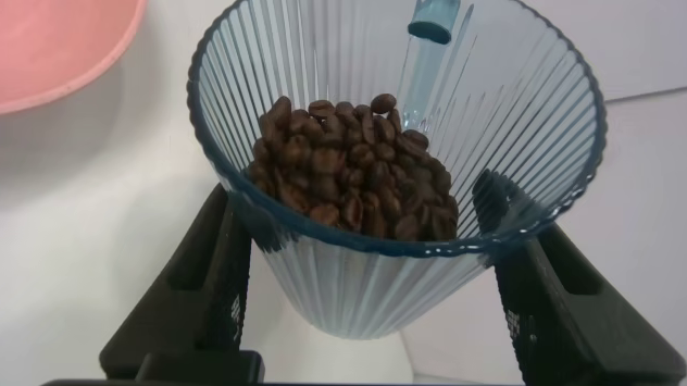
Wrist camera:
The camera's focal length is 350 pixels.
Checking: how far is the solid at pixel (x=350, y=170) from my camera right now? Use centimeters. I'd estimate 11.6 centimeters.
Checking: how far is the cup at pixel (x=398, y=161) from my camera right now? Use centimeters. I'd estimate 12.4 centimeters.
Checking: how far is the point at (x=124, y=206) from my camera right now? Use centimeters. I'd estimate 18.2 centimeters.
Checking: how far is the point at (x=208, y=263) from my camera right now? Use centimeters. I'd estimate 8.7 centimeters.
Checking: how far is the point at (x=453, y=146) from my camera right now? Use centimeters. I'd estimate 13.5 centimeters.
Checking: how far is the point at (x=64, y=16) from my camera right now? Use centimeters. I'd estimate 13.1 centimeters.
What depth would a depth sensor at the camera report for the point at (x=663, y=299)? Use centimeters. Somewhere near 35.3 centimeters.
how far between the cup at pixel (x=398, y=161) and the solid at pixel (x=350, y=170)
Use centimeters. 1.9 centimeters or so.
